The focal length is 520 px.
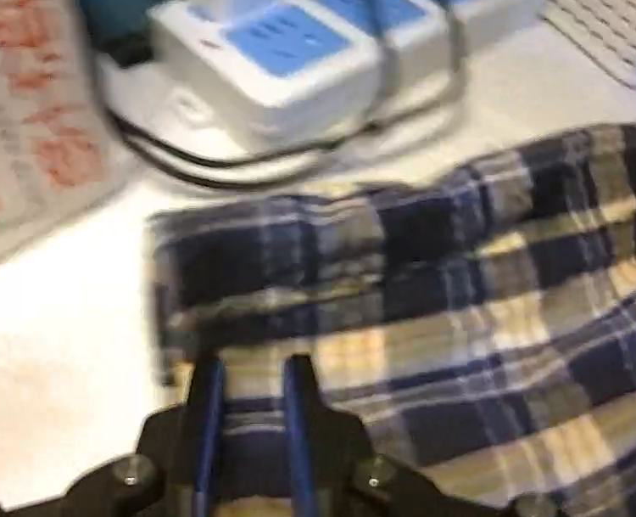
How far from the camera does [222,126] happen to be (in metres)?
0.17

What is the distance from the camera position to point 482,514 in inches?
2.97

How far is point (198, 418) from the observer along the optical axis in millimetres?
94

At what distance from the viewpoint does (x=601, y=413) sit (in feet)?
0.41

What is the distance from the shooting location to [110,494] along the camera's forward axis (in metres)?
0.07

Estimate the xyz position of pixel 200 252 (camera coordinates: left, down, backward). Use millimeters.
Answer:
(27, -1, -120)

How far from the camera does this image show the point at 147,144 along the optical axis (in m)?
0.16

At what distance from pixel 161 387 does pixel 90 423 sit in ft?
0.07

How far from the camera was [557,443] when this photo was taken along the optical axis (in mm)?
120

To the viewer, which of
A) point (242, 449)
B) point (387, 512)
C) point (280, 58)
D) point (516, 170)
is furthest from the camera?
point (280, 58)

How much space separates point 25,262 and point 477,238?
131mm

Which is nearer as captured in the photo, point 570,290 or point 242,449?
point 242,449

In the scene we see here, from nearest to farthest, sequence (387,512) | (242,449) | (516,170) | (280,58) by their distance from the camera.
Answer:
(387,512), (242,449), (516,170), (280,58)

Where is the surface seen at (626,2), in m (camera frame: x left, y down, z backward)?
(-0.155, -0.120, -0.198)

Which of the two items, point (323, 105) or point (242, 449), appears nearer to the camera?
point (242, 449)

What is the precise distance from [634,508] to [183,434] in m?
0.12

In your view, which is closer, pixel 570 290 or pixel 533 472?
pixel 533 472

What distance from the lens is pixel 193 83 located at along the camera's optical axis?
172 mm

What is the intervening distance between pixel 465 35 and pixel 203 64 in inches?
4.29

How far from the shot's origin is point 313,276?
12.9cm

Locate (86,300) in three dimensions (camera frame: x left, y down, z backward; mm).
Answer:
(65, 12, -135)

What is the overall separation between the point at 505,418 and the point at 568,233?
0.06m
